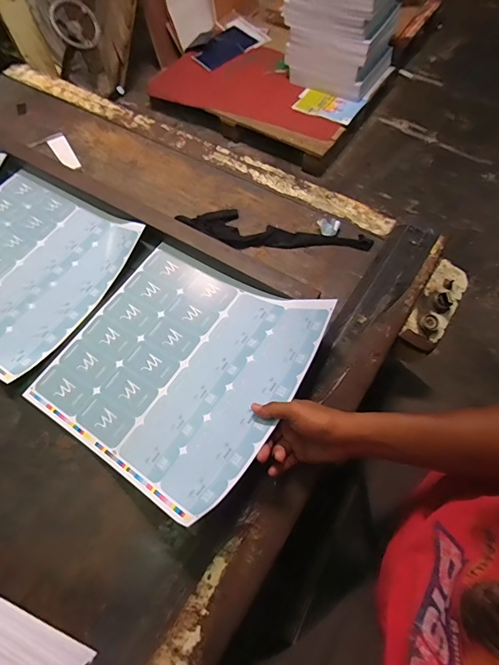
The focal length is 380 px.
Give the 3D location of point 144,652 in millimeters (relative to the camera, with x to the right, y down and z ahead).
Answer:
(-127, 391, 469)

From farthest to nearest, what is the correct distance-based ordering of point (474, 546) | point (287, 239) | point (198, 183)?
1. point (198, 183)
2. point (287, 239)
3. point (474, 546)

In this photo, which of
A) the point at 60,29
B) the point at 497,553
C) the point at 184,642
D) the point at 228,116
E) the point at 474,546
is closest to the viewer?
the point at 497,553

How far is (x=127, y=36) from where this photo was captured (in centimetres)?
205.6

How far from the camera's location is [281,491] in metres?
0.53

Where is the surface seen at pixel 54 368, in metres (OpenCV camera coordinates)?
(-0.325, 0.061, 0.641)

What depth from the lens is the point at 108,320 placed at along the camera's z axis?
672 mm

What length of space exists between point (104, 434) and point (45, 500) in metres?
0.12

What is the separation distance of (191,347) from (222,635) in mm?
388

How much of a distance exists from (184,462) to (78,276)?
42.1cm

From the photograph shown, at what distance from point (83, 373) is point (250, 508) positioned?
1.132 ft

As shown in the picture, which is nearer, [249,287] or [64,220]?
[249,287]

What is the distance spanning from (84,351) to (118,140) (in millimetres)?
536

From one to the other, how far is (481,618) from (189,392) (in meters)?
0.42

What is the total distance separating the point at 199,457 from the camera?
511 millimetres

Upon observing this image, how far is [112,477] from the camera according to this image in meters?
0.56

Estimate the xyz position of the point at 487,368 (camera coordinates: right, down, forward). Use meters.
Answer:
(0.838, 0.125, 1.352)

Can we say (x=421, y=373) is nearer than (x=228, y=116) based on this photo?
Yes

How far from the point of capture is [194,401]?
57.3 centimetres

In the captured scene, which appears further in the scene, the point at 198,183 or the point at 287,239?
the point at 198,183

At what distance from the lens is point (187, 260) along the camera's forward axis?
0.72 meters

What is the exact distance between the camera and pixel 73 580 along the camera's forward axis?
0.51 meters

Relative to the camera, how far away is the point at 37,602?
0.50 m
